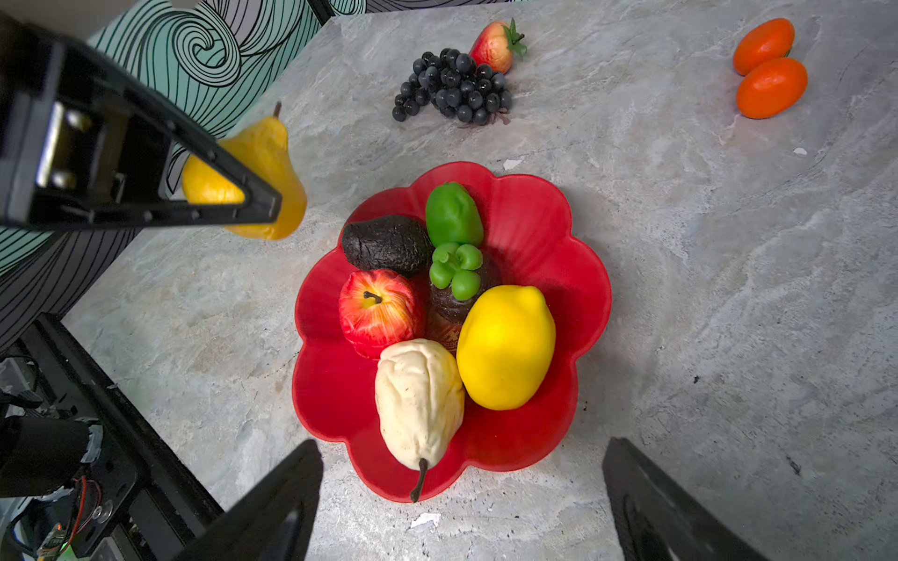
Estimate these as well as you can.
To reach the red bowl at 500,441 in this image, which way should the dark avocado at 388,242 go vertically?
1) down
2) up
1) down
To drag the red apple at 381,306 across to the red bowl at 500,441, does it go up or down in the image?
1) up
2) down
2) down
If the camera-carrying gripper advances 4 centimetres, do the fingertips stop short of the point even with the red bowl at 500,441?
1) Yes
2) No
1) Yes
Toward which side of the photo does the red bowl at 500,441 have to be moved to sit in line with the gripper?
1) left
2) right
1) left
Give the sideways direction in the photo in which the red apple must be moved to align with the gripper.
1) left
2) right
2) right
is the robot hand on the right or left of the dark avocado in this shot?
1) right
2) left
1) right
